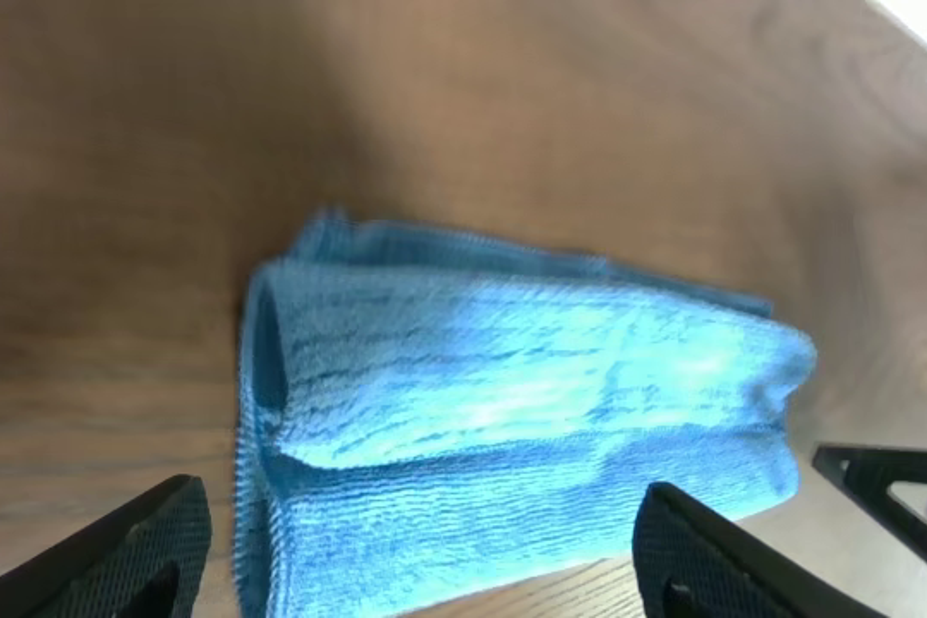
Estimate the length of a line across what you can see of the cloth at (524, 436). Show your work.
Physical size ≈ 12.4 cm
Edges: (519, 578), (531, 249)
Size in pixels = √((531 − 519)² + (578 − 249)²) = 329 px
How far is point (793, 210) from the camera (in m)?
0.376
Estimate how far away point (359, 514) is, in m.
0.165
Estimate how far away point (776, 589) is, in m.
0.060
